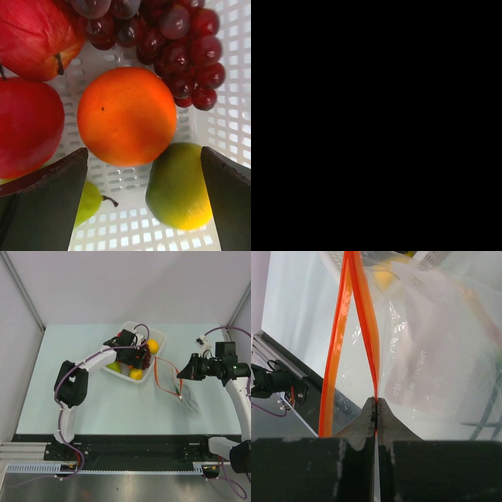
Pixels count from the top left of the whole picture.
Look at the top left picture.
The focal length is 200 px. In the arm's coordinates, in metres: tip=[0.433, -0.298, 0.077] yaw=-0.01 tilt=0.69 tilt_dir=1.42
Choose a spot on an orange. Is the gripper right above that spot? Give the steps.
Orange: at (127, 115)
Where the gripper would land: (143, 148)
Offset right in the picture ≈ -0.010 m
Offset up in the picture ≈ 0.027 m
Picture right, in the arm's axes = (cos(yaw), sin(yaw)) = (cos(-0.01), sin(-0.01)) = (1.000, -0.010)
Picture up, in the arm's axes = (-sin(yaw), cos(yaw)) = (0.010, 1.000)
Move = offset right · picture right + offset up · picture up = -0.010 · (1.000, -0.010) + 0.027 · (0.010, 1.000) = (-0.010, 0.027) m
Target = tip + move = (0.433, -0.298) + (-0.010, 0.027) = (0.423, -0.271) m
Distance to move = √((-0.010)² + 0.027²) = 0.029 m
Lined up (within 0.02 m)? 0.029 ≥ 0.02, so no
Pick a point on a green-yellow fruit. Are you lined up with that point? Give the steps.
Green-yellow fruit: at (181, 188)
Where the gripper would land: (143, 148)
Offset right in the picture ≈ 0.026 m
Offset up in the picture ≈ -0.028 m
Picture right, in the arm's axes = (cos(yaw), sin(yaw)) = (cos(-0.01), sin(-0.01)) = (1.000, -0.010)
Picture up, in the arm's axes = (-sin(yaw), cos(yaw)) = (0.010, 1.000)
Move = offset right · picture right + offset up · picture up = 0.026 · (1.000, -0.010) + (-0.028) · (0.010, 1.000) = (0.026, -0.028) m
Target = tip + move = (0.433, -0.298) + (0.026, -0.028) = (0.459, -0.326) m
Distance to move = √(0.026² + (-0.028)²) = 0.038 m
Lined up (within 0.02 m)? 0.038 ≥ 0.02, so no
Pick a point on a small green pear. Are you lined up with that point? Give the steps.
Small green pear: at (89, 201)
Where the gripper would land: (143, 148)
Offset right in the picture ≈ -0.046 m
Offset up in the picture ≈ -0.057 m
Picture right, in the arm's axes = (cos(yaw), sin(yaw)) = (cos(-0.01), sin(-0.01)) = (1.000, -0.010)
Picture up, in the arm's axes = (-sin(yaw), cos(yaw)) = (0.010, 1.000)
Move = offset right · picture right + offset up · picture up = -0.046 · (1.000, -0.010) + (-0.057) · (0.010, 1.000) = (-0.047, -0.057) m
Target = tip + move = (0.433, -0.298) + (-0.047, -0.057) = (0.386, -0.355) m
Distance to move = √((-0.047)² + (-0.057)²) = 0.074 m
Lined up (within 0.02 m)? 0.074 ≥ 0.02, so no
